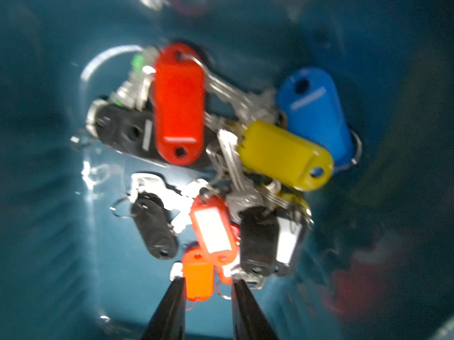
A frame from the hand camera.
### How far is the red fob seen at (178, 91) from the fingertips along the camera's axes (x right, y down, z forward)? Express x, y, z in cm as the signed offset from the fingertips to it.
(-1.5, -8.2, -1.6)

